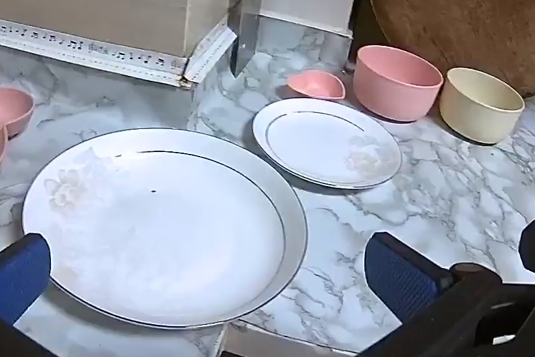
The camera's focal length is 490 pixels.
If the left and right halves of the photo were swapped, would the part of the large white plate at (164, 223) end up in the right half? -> Yes.
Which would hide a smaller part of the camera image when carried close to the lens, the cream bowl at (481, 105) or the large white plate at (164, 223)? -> The cream bowl.
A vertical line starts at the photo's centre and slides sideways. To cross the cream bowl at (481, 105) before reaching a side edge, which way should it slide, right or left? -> Right.
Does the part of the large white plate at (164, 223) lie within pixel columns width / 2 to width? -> No.
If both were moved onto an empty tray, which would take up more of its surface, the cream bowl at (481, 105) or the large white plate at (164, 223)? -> The large white plate.
